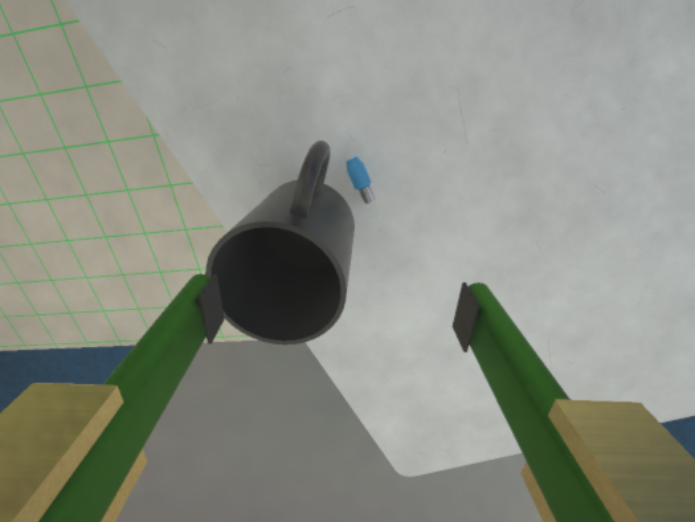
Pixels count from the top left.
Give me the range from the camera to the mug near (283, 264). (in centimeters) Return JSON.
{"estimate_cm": 25.6}

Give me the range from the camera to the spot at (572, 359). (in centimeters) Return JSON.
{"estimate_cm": 29.5}

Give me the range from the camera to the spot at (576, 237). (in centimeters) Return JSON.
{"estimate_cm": 24.0}

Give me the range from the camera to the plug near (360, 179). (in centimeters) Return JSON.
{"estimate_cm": 21.6}

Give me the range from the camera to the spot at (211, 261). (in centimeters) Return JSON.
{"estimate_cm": 16.3}

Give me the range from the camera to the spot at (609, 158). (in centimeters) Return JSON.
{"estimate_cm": 21.2}

